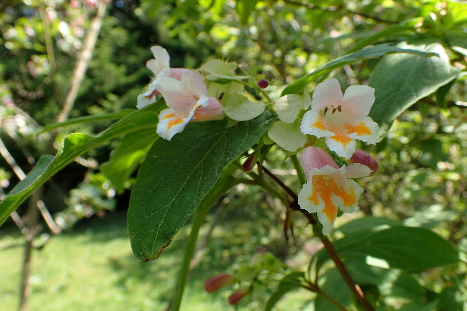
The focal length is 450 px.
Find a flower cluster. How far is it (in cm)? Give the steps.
Pixel: (284, 131)
Edges: (147, 66), (377, 167)
Size in pixels = √((377 - 147)² + (167 - 66)²) = 251 px
Actual size ≈ 9.8 cm
Depth = focal length · actual size / size in pixels = 450 · 9.8 / 251 = 17.6 cm
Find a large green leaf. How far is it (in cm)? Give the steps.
Pixel: (350, 58)
Edges: (282, 92), (434, 53)
Size in pixels = √((434 - 282)² + (92 - 53)²) = 157 px
Actual size ≈ 6.2 cm
Depth = focal length · actual size / size in pixels = 450 · 6.2 / 157 = 17.8 cm
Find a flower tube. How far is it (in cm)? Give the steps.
Pixel: (329, 186)
Edges: (320, 148), (330, 231)
Size in pixels = √((330 - 320)² + (231 - 148)²) = 84 px
Actual size ≈ 3.2 cm
Depth = focal length · actual size / size in pixels = 450 · 3.2 / 84 = 17.1 cm
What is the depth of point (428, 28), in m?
0.251
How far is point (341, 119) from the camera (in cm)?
17.7
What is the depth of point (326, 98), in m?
0.169
